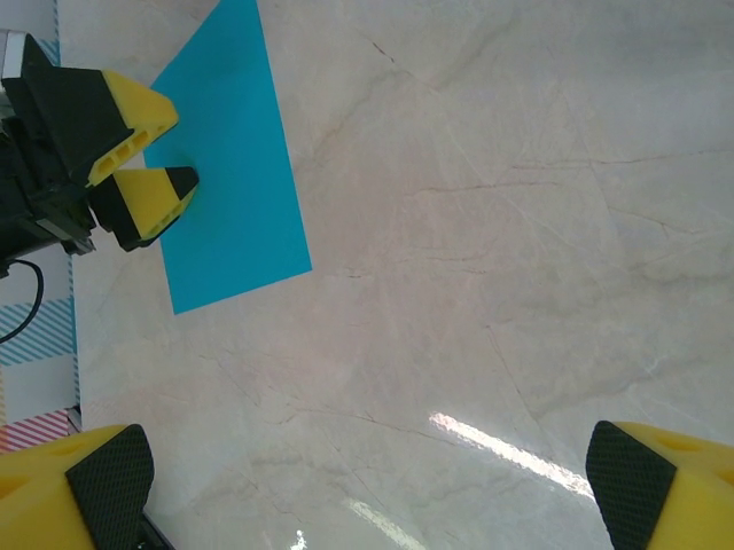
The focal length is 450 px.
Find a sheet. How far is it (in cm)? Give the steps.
Position in the image: (235, 195)
Endpoints: (190, 38), (244, 293)
Size in the image = √((244 − 190)² + (293 − 38)²) = 261 px
True size ≈ 19.5 cm
Depth = focal length × true size / size in the image = 450 × 19.5 / 261 = 33.6 cm
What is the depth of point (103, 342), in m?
0.541
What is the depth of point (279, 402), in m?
0.307
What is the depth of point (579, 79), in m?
0.160
